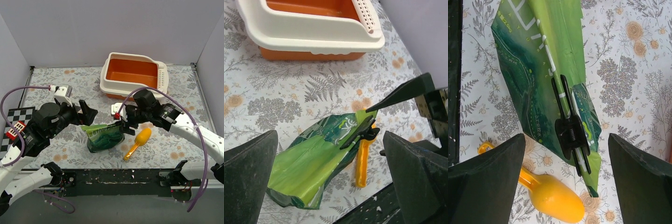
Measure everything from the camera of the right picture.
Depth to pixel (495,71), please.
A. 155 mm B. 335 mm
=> B. 335 mm
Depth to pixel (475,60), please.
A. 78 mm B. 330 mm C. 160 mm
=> B. 330 mm
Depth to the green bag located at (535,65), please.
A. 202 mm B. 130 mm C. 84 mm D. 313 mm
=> A. 202 mm
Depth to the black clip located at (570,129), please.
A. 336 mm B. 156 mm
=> B. 156 mm
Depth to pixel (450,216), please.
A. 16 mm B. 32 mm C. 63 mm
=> C. 63 mm
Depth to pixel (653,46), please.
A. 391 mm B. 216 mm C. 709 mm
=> A. 391 mm
